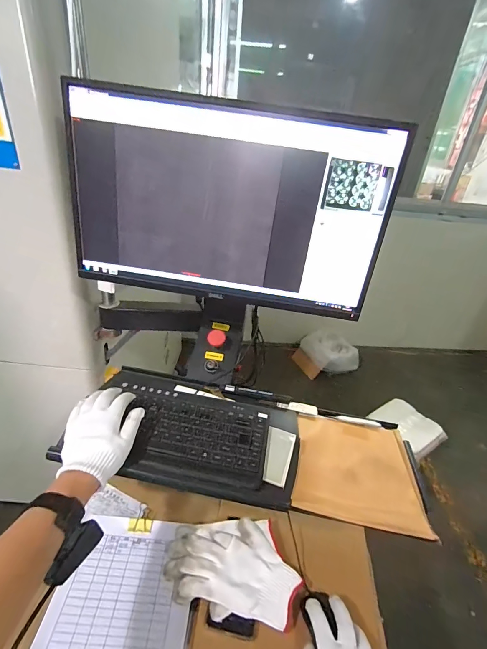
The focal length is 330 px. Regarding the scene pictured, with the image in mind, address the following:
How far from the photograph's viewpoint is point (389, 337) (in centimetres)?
206.7

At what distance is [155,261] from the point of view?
61.0 centimetres

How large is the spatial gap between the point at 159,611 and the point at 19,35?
36.48 inches

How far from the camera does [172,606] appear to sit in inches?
19.74

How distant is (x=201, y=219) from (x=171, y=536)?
1.868ft

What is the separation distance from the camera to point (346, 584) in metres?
0.549

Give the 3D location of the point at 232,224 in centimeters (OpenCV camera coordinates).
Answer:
(-2.0, -17.2, 55.9)

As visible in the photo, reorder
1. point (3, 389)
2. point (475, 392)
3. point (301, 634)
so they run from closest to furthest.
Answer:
point (301, 634) → point (3, 389) → point (475, 392)

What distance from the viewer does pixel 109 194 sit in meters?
0.567

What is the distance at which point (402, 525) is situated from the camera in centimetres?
45.3

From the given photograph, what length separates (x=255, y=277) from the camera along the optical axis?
591mm

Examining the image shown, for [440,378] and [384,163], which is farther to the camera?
[440,378]

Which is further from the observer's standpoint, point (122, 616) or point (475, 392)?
point (475, 392)

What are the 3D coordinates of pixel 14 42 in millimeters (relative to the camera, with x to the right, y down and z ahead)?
(-365, -451, 519)

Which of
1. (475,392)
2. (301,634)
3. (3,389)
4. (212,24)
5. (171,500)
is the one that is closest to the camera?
(301,634)

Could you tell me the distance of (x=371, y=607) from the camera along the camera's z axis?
0.527 metres

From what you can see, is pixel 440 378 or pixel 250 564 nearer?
pixel 250 564

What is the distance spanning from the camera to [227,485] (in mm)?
488

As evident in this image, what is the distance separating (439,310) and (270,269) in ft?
5.786

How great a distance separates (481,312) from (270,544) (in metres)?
1.937

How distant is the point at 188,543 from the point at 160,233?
0.541 m

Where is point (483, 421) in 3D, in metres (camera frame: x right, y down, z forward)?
(1.557, 0.631, 2.113)

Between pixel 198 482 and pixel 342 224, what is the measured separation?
0.474 metres
